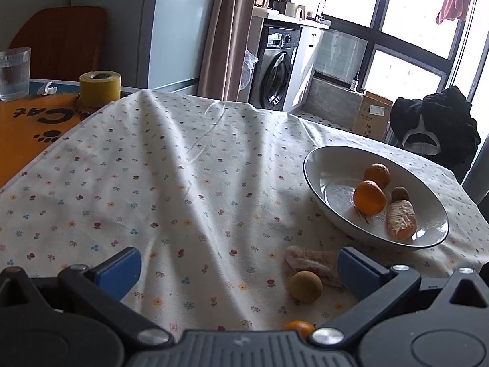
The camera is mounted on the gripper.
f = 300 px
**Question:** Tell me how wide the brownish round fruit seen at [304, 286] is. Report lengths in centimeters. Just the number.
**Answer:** 2.6

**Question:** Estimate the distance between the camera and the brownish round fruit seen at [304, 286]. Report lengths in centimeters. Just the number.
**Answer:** 22.7

